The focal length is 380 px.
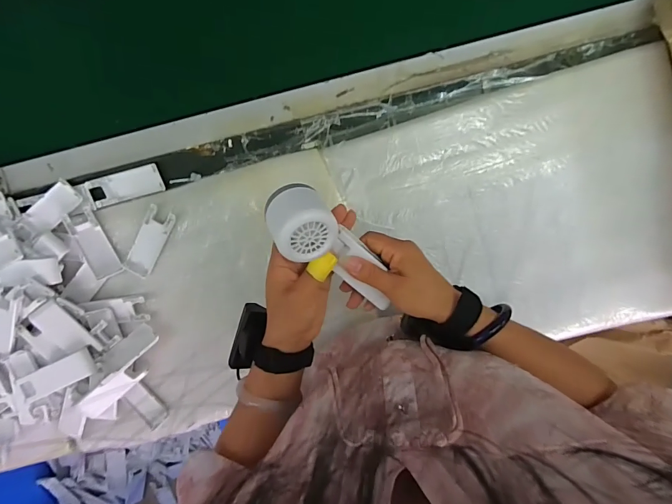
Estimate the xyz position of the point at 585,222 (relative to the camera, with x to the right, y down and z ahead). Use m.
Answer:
(0.354, -0.041, 0.534)

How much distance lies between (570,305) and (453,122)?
0.319 meters

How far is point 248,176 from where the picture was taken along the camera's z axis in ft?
1.779

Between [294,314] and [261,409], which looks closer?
[294,314]

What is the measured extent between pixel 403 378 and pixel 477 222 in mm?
302

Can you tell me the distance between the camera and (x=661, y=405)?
32.9cm

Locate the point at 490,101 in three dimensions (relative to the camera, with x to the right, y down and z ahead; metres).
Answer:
(0.216, -0.209, 0.525)

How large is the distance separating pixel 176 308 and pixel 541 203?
0.556m

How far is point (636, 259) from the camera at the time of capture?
538 mm

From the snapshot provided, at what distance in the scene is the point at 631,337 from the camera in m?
1.063

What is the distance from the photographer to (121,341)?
21.99 inches

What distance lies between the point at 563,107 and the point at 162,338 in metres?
0.662

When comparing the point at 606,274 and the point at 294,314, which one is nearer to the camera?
the point at 294,314

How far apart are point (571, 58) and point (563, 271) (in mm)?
297

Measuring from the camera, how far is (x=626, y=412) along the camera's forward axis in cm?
33.1

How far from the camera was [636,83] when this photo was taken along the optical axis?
49.6 cm

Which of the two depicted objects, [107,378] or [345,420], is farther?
[107,378]

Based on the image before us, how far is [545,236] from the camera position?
1.800ft

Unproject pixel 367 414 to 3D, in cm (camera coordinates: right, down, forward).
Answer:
(2.6, 13.4, 30.9)

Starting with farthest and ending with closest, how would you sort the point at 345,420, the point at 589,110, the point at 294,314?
the point at 589,110 > the point at 294,314 > the point at 345,420

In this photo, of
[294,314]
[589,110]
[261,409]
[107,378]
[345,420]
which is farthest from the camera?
[107,378]

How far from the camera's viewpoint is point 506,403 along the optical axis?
29.0 cm

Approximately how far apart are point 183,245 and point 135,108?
34.1 centimetres
